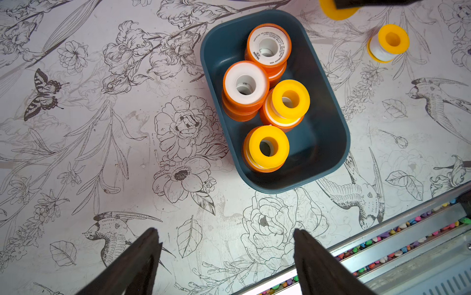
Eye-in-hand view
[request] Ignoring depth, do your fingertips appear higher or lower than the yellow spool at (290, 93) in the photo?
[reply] The fingertips are lower in the photo.
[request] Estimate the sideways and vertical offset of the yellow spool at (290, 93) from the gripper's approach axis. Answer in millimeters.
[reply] Shift 98 mm right and 38 mm up.
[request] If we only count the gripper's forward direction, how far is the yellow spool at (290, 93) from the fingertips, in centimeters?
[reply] 20.2 cm forward.
